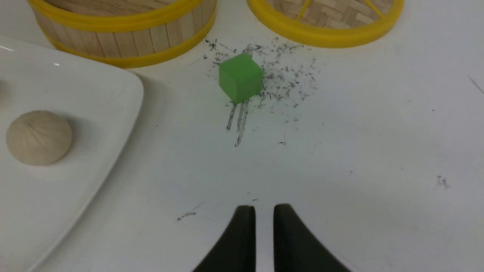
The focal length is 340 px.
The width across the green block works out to 48 mm.
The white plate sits 369 mm from the camera.
